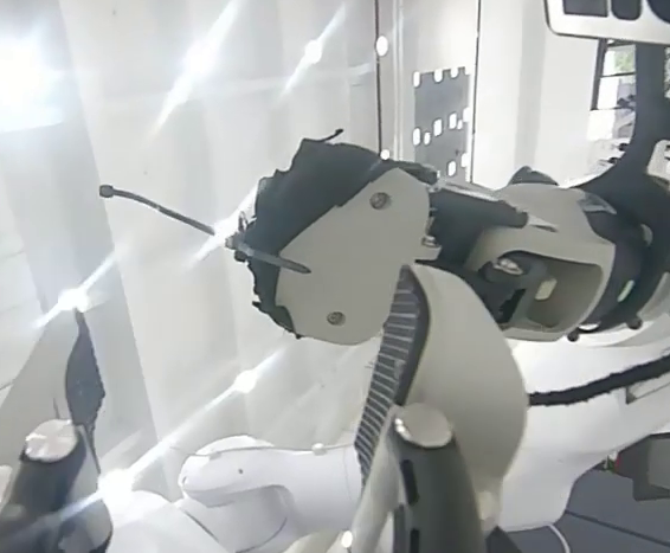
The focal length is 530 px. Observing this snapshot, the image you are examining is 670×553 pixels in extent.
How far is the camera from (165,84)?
17.503 feet

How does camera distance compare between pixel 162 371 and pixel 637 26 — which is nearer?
pixel 637 26

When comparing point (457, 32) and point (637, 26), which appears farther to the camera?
point (457, 32)

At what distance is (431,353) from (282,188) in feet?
0.264

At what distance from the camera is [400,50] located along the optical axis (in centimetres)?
808.8

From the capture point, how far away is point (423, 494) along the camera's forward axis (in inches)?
3.07

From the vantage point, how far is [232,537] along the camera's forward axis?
1.772 feet

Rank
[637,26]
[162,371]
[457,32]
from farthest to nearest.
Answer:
[457,32]
[162,371]
[637,26]

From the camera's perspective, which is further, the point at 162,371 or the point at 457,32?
the point at 457,32

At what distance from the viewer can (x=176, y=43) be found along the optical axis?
5.418 metres

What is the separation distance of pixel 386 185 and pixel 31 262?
17.226ft

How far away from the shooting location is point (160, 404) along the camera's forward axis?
5279 millimetres

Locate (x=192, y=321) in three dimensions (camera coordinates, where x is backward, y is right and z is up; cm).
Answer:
(-555.6, -159.7, -50.2)

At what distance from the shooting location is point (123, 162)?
16.420 ft

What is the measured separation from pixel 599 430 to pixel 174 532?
1.061ft

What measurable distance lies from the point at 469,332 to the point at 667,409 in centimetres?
30.7

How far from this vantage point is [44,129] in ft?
14.970

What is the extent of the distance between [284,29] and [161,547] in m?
6.976

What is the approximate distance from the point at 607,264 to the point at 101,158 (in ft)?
17.491

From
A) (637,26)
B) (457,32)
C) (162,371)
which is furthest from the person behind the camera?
(457,32)

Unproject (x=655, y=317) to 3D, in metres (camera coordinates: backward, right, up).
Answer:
(-0.237, 0.120, -0.018)

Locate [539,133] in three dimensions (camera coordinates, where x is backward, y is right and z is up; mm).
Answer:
(-7292, 2390, 1744)

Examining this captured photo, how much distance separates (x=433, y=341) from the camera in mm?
97
